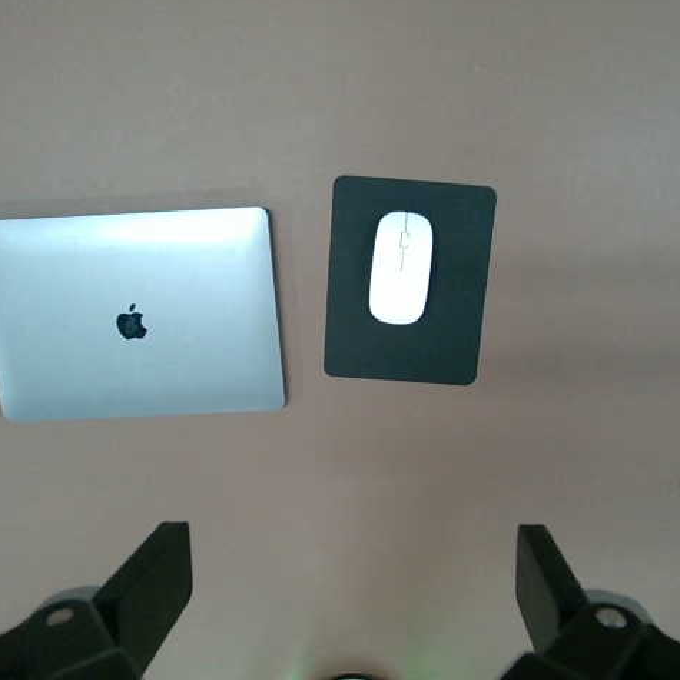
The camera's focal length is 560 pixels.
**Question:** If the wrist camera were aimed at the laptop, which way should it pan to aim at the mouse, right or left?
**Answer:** right

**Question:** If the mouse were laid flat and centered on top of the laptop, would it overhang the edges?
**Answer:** no

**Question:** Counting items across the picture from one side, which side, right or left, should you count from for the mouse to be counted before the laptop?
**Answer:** right

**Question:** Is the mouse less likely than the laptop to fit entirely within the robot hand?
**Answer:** no

